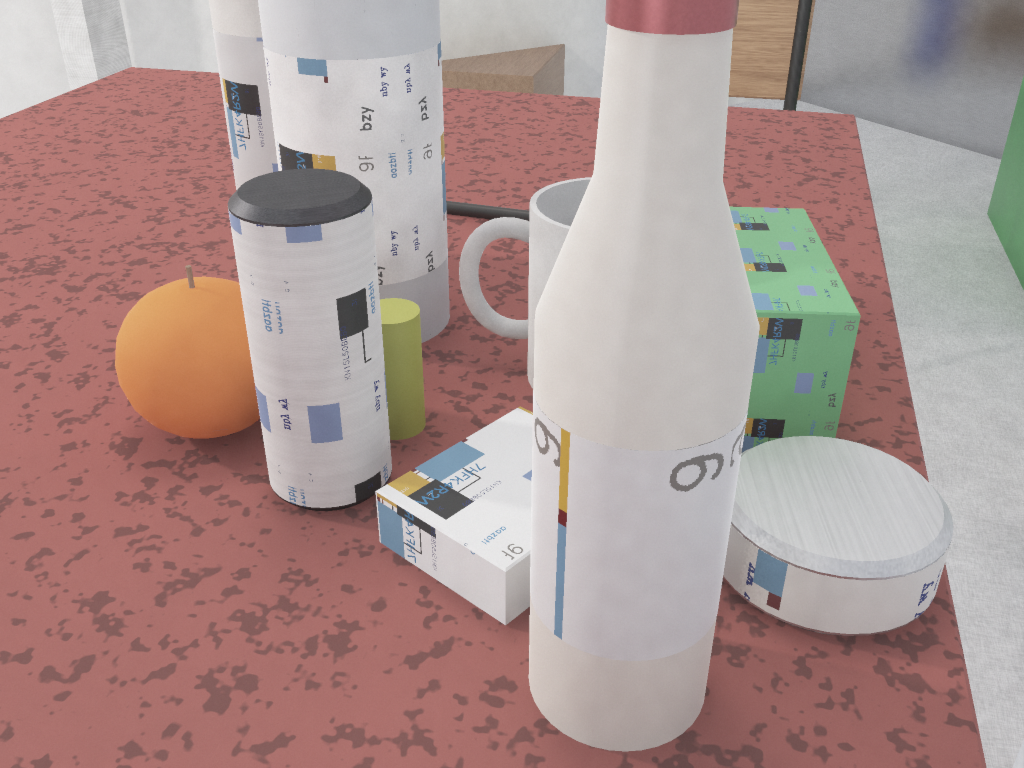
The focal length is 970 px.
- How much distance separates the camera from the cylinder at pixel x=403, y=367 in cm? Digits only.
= 44.0
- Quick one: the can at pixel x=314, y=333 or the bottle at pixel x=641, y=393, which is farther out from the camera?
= can
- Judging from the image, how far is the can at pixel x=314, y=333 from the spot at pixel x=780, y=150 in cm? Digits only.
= 59.9
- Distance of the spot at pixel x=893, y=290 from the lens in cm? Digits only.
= 263.9
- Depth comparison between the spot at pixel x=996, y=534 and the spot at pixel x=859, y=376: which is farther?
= spot at pixel x=996, y=534
